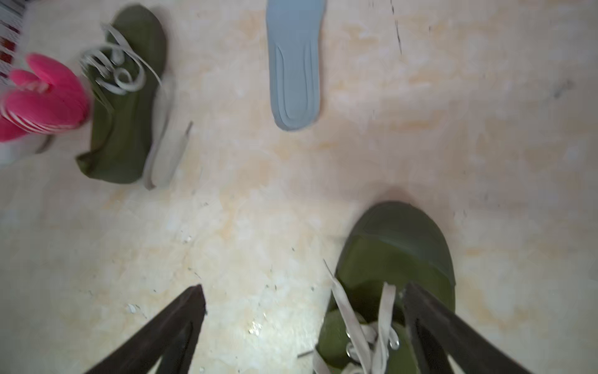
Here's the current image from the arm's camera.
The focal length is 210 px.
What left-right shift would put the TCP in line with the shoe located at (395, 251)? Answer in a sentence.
I need to move sideways to line up with the shoe located at (395, 251), and the move is 8.2 centimeters right.
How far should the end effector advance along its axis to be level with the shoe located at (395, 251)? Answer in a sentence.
Measured along the approach axis, the fingertips are short of the shoe located at (395, 251) by 7.9 centimeters.
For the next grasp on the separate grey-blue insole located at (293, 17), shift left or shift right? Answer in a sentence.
Horizontally, the separate grey-blue insole located at (293, 17) is offset from the gripper to the left.
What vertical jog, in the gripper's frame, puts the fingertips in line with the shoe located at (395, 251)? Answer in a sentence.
The up/down offset of the shoe located at (395, 251) from the tool axis, in the tool frame, is 4.4 centimeters down.
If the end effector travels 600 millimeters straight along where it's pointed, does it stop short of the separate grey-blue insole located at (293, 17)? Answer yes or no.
no
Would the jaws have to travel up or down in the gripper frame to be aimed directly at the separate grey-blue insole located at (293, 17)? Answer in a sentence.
In the gripper's own frame, pointing straight at the separate grey-blue insole located at (293, 17) requires the gripper to move up.
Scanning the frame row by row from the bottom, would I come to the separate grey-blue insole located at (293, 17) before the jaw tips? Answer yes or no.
No.
